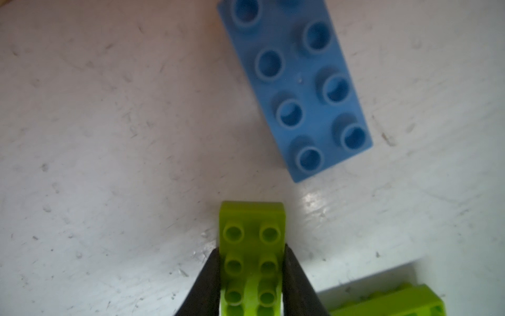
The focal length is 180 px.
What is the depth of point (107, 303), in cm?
10.6
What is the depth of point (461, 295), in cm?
9.9
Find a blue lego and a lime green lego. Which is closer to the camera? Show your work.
Blue lego: pixel (281, 33), depth ≈ 5.6 cm
Lime green lego: pixel (251, 222), depth ≈ 8.2 cm
Depths: 5.6 < 8.2
Closer to the camera: blue lego
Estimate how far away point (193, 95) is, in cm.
8.0
